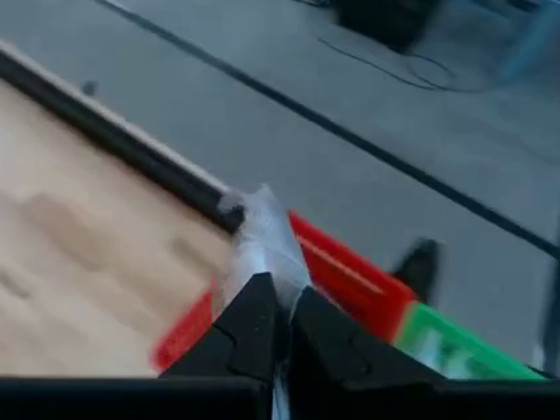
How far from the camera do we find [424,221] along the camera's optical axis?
5.724 feet

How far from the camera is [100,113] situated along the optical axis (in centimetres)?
40.4

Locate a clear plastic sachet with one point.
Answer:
(263, 245)

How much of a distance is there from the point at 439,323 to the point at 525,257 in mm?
1666

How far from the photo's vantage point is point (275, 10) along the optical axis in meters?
2.642

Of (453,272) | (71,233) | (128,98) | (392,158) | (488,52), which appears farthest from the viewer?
(488,52)

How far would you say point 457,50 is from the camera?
2.824 metres

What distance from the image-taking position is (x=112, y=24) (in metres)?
2.110

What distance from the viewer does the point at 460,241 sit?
5.642ft

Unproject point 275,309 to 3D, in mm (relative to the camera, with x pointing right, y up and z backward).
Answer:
(-1, -19, -85)

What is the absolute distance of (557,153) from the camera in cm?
232.0

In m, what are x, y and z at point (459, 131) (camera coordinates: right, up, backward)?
(0.867, 0.382, -2.230)

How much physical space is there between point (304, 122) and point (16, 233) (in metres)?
1.732

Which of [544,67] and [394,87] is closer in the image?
[394,87]

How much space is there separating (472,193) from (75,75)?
69.83 inches

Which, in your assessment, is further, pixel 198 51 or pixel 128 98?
pixel 198 51

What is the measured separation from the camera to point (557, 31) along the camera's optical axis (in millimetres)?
3408

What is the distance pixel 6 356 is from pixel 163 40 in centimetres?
213.6
